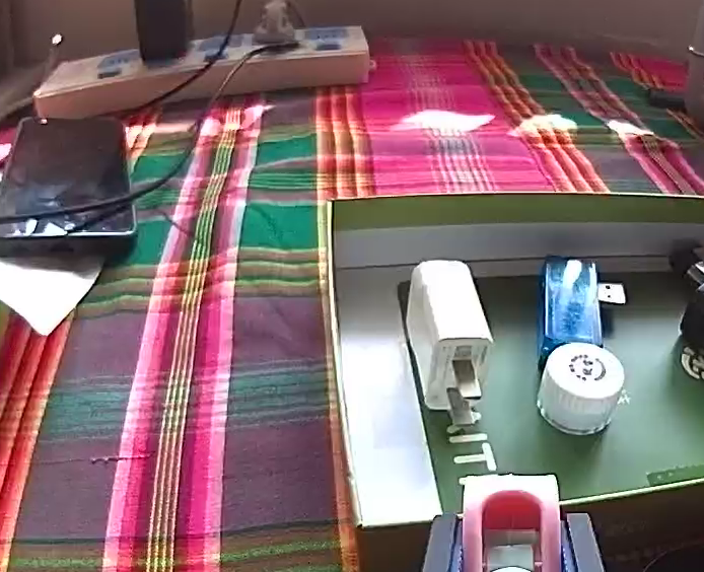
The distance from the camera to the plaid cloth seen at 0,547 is 17.3 cm.
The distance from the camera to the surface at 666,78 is 50.0 cm.
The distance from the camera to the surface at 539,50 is 53.1 cm.
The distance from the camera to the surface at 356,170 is 33.7 cm.
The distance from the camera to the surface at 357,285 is 25.9 cm.
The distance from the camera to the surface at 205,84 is 43.3 cm.
